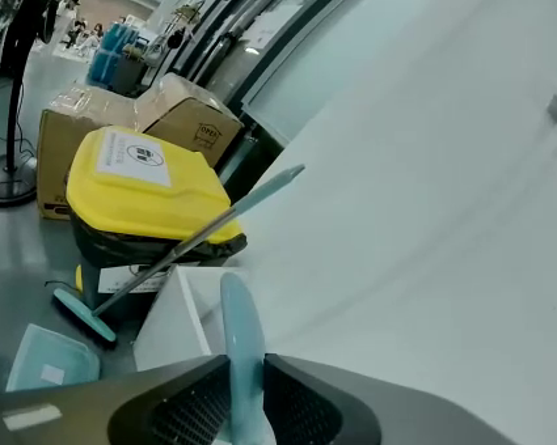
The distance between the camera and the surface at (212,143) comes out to 31.6 inches.
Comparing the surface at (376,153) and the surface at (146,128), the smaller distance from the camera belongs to the surface at (376,153).
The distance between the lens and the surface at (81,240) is 10.5 inches.
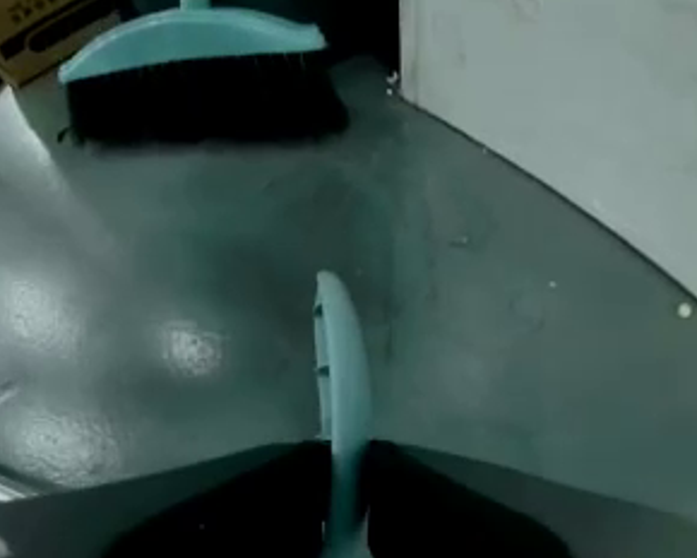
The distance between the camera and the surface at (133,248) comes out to 9.8 inches.
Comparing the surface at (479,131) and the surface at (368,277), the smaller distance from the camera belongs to the surface at (368,277).
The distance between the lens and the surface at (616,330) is 7.4 inches.
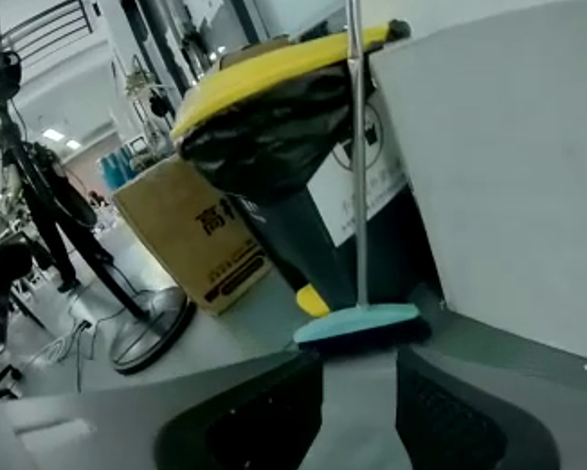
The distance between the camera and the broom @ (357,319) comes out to 19.1 inches.
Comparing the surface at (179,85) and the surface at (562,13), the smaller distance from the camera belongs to the surface at (562,13).
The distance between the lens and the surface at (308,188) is 15.0 inches.
